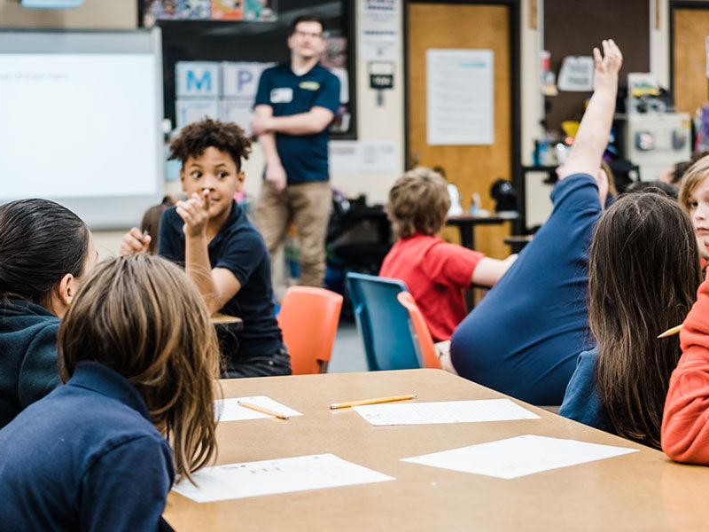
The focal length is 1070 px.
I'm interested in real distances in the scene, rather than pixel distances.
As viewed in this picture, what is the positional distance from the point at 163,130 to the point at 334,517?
6.00 metres

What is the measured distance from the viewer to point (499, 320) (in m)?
2.61

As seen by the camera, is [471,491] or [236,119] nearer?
[471,491]

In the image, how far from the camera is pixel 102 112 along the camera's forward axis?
22.4 feet

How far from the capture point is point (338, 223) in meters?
7.29

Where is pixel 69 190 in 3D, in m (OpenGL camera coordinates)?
(-1.81, 0.48, -6.86)

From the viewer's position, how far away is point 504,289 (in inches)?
103

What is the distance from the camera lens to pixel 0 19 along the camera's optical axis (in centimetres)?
676

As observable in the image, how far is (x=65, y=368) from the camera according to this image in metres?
1.50

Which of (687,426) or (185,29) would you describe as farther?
(185,29)

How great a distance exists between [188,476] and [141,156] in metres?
5.68

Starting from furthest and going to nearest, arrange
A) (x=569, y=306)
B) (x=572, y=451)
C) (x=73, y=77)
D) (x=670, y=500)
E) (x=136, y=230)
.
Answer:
(x=73, y=77) > (x=136, y=230) > (x=569, y=306) > (x=572, y=451) > (x=670, y=500)

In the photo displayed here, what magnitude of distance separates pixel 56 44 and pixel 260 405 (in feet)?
17.5

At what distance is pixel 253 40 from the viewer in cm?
737

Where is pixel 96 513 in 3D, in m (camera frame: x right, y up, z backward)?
(-0.31, -0.30, -1.30)

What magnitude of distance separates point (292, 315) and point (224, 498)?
1984mm

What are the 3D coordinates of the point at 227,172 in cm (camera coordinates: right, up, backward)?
(-40, 30, -341)

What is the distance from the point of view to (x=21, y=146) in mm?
6727

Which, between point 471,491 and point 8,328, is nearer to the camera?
point 471,491

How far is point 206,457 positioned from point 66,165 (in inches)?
221

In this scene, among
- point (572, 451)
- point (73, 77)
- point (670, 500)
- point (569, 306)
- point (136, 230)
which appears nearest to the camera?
point (670, 500)

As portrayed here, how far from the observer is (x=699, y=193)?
304 cm

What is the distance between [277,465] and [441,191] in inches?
92.2
